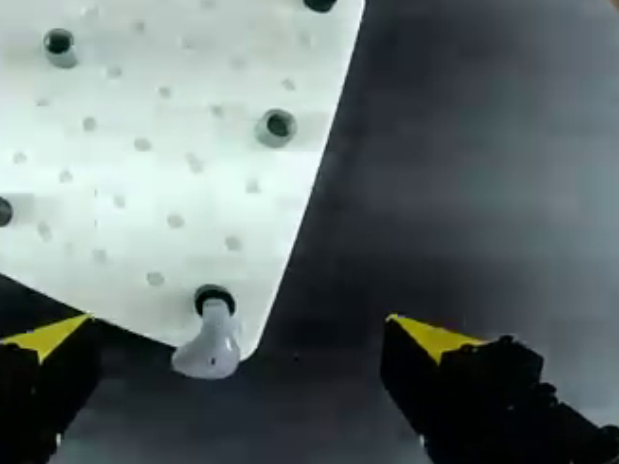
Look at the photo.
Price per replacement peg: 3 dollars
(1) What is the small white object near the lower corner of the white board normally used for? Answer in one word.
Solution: Listening
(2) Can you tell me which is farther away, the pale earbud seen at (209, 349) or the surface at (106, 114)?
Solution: The surface at (106, 114)
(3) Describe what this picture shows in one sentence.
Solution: A white board with small dots and short round pegs lies on a dark surface, with what looks like a white earbud near its lower corner and two black and yellow gripper fingers at the bottom of the view.
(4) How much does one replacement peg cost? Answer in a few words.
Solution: 3 dollars
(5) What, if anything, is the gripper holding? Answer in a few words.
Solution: Nothing
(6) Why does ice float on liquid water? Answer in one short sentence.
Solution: Ice is less dense than liquid water.
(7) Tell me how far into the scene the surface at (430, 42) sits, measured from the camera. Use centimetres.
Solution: 16.9 centimetres
